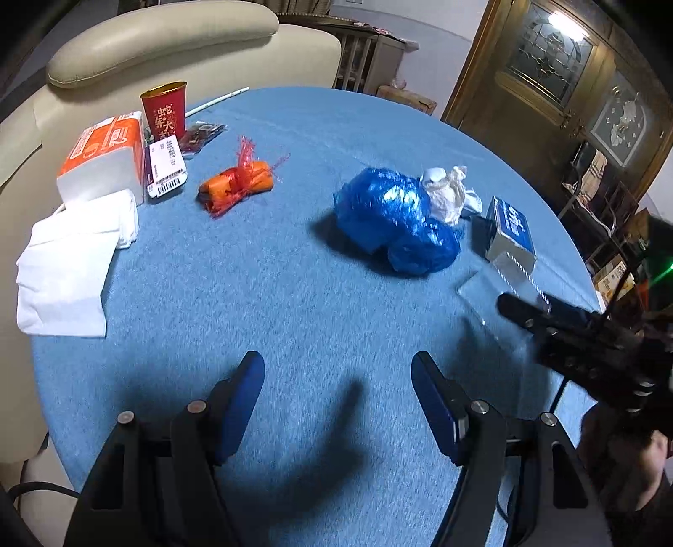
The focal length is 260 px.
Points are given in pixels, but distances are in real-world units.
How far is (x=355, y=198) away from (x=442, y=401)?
142 millimetres

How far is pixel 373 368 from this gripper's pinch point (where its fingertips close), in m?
0.041

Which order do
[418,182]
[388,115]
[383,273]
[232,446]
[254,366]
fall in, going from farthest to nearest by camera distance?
[388,115]
[383,273]
[418,182]
[254,366]
[232,446]

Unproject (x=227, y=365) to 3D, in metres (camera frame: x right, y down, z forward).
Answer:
(-0.064, 0.046, 0.141)

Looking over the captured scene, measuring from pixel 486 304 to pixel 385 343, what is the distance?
113mm

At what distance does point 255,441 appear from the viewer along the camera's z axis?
0.121 m

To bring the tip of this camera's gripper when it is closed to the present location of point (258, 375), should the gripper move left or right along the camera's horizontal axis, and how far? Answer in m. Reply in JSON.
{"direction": "left", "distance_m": 0.034}

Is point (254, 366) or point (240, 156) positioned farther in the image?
point (240, 156)

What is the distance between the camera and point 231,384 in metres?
0.087

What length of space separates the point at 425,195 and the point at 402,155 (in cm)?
20.7

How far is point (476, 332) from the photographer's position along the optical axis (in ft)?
0.622

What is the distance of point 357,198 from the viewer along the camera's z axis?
17.3 cm

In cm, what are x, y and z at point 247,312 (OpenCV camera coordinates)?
(-5.8, 1.5, 16.3)

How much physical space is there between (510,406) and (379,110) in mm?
574

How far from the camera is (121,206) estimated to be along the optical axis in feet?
0.500

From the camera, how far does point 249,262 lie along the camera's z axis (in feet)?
0.606

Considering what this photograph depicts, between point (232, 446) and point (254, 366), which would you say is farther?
point (254, 366)

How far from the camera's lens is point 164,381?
0.126 metres

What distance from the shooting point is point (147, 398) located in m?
0.116

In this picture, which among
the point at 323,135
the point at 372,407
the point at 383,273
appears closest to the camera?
the point at 372,407

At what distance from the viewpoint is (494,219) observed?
0.230 meters

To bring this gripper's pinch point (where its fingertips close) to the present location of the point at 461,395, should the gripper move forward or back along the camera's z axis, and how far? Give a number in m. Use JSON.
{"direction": "back", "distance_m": 0.051}

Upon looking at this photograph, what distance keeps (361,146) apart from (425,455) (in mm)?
365

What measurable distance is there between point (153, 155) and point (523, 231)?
1.413ft

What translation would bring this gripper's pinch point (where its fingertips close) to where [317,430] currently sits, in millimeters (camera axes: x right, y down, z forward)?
(-10, 46, 1)

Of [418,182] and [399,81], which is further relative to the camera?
[399,81]

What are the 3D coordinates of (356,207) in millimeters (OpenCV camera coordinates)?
(15, -57, 175)
